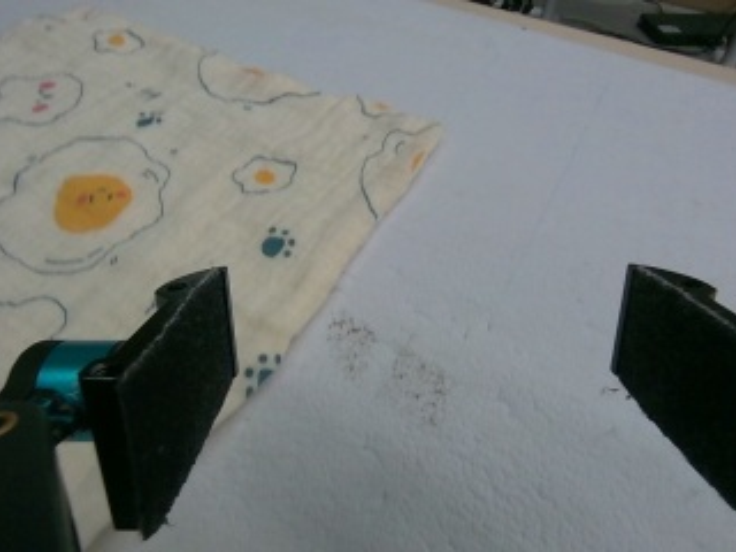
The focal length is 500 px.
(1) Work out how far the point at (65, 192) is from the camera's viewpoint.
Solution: I'd say 22.6 cm.
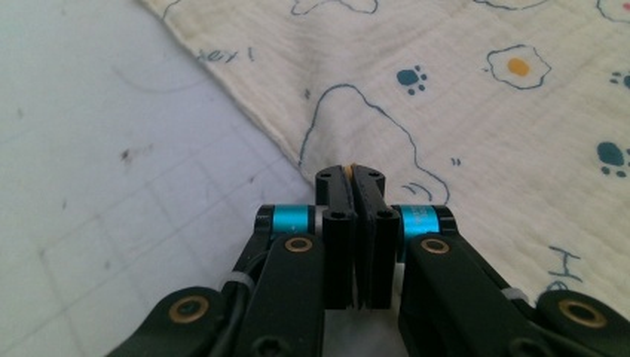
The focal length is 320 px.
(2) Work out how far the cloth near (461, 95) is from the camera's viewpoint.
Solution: I'd say 14.4 cm.
